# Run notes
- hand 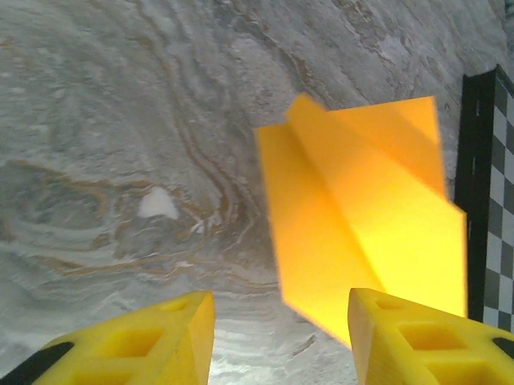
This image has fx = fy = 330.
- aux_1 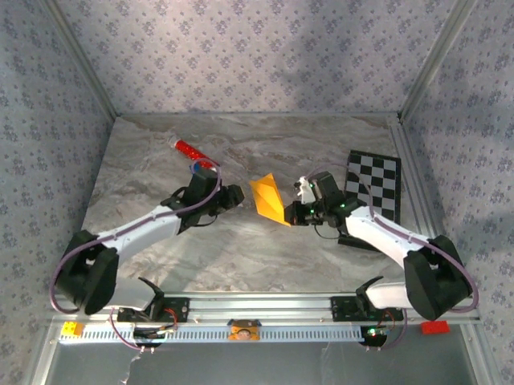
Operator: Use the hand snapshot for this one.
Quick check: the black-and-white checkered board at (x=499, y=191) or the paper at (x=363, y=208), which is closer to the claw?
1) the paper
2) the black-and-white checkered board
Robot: 1) the paper
